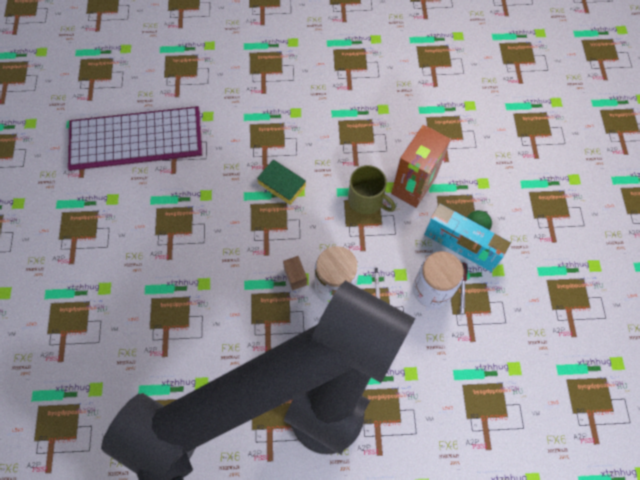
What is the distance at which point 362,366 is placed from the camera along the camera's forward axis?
2.774 ft

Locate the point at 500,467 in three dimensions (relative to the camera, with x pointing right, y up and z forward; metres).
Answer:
(0.338, -0.426, 1.133)

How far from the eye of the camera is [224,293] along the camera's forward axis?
1.259 metres

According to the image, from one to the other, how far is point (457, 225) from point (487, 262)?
10.6 centimetres

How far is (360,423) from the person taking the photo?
44.42 inches

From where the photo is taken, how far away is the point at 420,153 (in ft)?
3.937

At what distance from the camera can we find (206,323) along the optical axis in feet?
4.052

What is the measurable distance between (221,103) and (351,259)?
55.1 cm

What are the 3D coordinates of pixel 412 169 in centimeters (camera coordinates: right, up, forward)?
(18.5, 14.1, 120.6)

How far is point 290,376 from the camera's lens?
872 mm

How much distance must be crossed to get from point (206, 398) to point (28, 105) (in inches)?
36.35

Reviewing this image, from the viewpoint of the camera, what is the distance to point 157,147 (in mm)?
1374

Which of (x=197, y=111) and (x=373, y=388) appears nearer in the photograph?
(x=373, y=388)

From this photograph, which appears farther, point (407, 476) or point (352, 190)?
point (352, 190)

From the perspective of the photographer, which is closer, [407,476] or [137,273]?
[407,476]

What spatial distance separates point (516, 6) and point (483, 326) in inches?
33.61

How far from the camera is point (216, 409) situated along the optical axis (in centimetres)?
90.1
